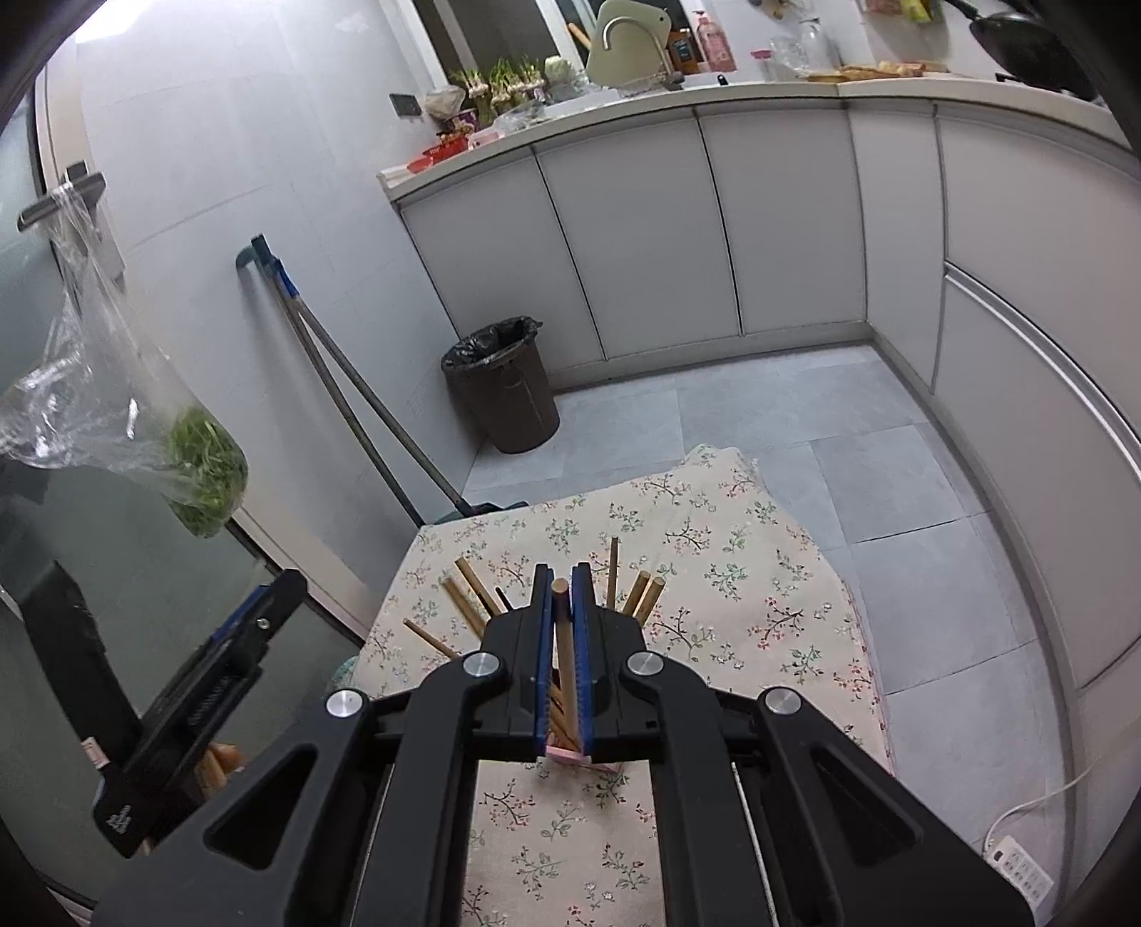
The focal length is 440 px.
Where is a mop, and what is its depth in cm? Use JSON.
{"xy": [291, 307], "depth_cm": 55.0}
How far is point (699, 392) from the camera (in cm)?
117.3
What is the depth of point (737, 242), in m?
0.96
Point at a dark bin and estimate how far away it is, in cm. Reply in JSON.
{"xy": [493, 368], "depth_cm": 102.6}
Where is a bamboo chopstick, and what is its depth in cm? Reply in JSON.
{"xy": [465, 567], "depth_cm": 34.1}
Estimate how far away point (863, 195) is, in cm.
76.4
